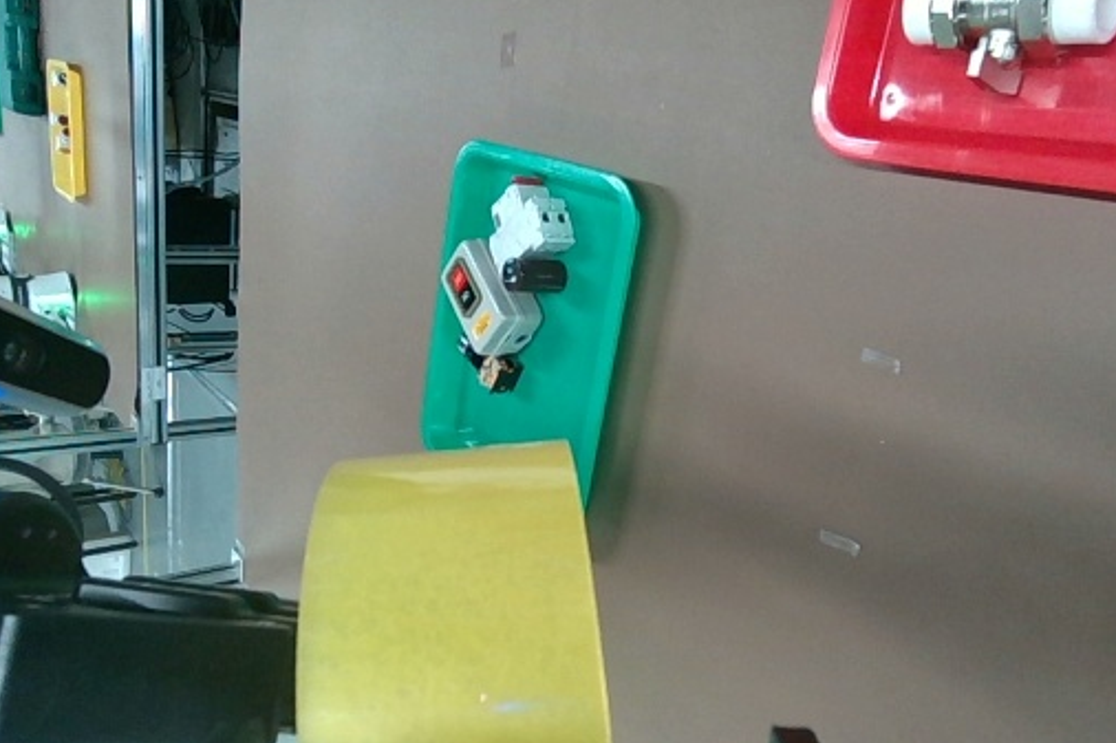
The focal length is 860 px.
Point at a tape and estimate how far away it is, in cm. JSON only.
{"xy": [453, 686], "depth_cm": 14.3}
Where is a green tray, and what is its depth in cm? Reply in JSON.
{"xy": [561, 397], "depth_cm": 77.7}
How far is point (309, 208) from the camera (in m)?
1.175
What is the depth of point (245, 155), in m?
1.334
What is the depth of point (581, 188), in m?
0.722
